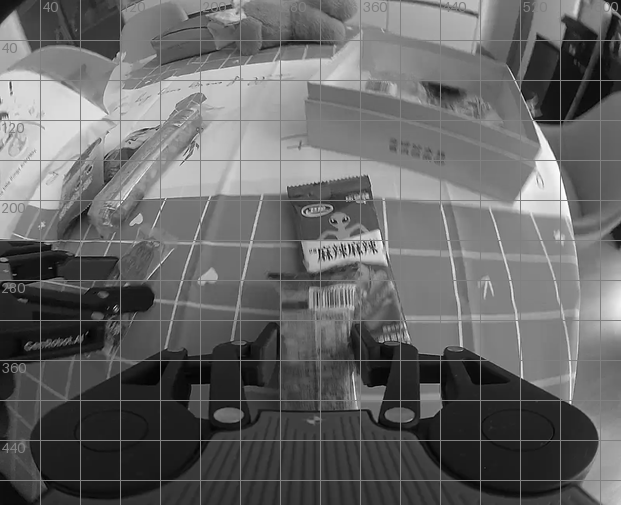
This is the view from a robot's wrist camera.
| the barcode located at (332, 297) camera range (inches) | 5.4 |
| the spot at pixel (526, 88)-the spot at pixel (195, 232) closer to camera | spot at pixel (195, 232) |
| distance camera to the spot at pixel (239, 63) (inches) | 15.7 |
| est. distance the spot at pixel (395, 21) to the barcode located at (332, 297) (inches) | 53.3 |
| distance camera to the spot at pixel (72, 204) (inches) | 9.0 |
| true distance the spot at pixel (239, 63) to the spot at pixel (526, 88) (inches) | 86.3 |
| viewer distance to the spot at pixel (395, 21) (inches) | 35.5 |
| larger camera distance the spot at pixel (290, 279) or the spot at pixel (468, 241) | spot at pixel (468, 241) |
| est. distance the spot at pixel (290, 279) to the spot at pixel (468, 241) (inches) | 5.7 |
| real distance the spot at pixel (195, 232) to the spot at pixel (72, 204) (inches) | 6.8 |
